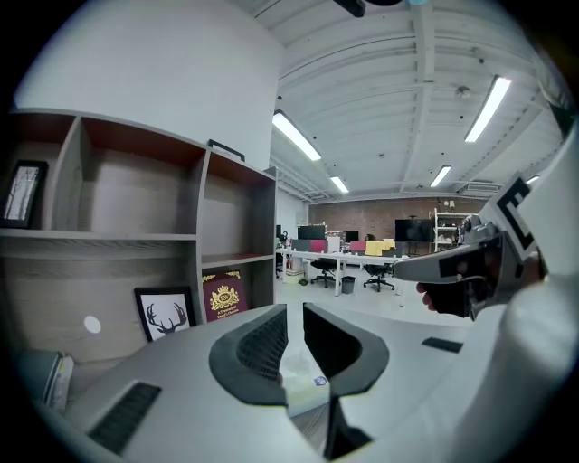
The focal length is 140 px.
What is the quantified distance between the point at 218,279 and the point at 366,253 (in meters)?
2.211

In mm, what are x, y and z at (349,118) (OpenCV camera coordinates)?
(891, -1807, 1648)

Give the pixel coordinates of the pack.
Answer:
(302, 385)

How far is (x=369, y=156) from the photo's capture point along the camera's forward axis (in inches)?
100.76

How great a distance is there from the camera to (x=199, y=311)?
0.869 feet

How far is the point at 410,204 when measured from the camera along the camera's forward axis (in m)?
3.774

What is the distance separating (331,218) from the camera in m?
5.309

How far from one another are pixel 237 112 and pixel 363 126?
228.8 cm

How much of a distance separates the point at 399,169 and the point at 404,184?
0.851m

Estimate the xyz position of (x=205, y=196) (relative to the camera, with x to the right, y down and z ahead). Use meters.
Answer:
(-0.275, -0.123, 0.385)

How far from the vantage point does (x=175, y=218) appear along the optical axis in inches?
12.39

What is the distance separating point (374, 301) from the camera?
1.993m

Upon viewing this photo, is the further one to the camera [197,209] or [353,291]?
[353,291]

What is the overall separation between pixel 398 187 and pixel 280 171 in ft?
12.858

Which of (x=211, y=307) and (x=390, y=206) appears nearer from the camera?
(x=211, y=307)

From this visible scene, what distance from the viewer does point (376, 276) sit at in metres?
3.189

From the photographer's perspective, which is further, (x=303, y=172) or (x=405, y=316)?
(x=303, y=172)

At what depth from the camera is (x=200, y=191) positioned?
263 millimetres
